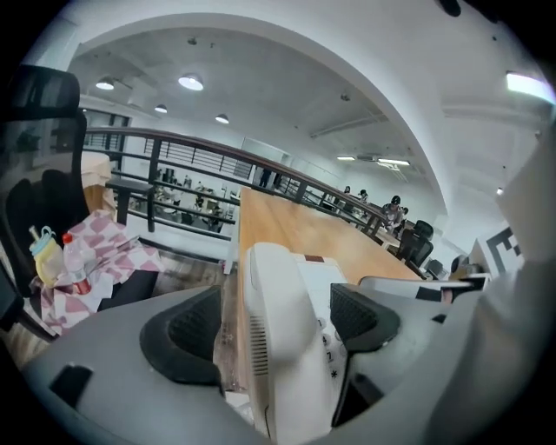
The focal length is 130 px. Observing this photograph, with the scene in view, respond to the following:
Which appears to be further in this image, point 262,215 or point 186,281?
point 186,281

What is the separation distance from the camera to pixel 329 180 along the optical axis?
22.803ft

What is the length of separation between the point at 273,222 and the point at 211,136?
6680 mm

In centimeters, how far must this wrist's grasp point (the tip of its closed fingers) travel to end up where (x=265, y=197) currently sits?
70.6

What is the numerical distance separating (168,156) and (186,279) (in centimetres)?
673.0

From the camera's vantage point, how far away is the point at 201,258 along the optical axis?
3.428ft

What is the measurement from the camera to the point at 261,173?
668.0 centimetres

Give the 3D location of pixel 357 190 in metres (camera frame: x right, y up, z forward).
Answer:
(3.818, 1.469, 5.727)

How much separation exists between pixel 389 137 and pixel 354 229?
4.14 metres

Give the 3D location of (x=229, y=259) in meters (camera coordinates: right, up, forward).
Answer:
(-0.436, -0.343, 1.096)

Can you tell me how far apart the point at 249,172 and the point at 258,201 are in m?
5.57

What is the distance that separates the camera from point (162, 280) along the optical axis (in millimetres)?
751

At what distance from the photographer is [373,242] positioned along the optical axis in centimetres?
81.9

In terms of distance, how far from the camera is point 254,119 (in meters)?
4.85

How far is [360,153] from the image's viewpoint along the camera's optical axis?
487.6cm

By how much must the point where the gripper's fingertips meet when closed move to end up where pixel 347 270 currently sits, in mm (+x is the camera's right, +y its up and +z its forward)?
(192, -91, 230)

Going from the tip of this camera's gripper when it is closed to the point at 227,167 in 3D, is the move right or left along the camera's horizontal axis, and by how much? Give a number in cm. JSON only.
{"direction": "left", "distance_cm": 247.2}

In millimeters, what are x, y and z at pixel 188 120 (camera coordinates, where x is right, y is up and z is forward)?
(-4041, 4485, 4259)

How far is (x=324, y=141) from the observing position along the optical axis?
5511mm

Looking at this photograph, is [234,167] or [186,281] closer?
[186,281]

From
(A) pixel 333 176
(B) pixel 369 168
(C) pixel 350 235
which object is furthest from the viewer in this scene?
(A) pixel 333 176

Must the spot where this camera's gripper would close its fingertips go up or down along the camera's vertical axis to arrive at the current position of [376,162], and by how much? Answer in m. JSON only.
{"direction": "up", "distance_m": 2.181}

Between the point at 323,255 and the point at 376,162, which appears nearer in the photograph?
the point at 323,255

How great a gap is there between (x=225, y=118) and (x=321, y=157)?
495.3 cm

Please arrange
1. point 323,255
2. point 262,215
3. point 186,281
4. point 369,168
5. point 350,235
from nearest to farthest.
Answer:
point 323,255 → point 262,215 → point 350,235 → point 186,281 → point 369,168

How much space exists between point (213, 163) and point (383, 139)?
6747mm

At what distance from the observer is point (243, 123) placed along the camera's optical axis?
496.9 centimetres
